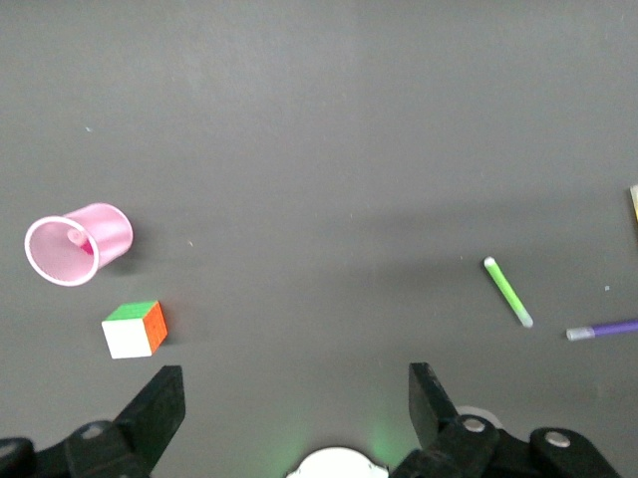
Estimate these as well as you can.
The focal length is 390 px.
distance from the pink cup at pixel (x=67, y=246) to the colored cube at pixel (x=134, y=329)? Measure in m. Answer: 0.145 m
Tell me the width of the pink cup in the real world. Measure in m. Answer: 0.089 m
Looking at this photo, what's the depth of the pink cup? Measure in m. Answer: 0.521 m
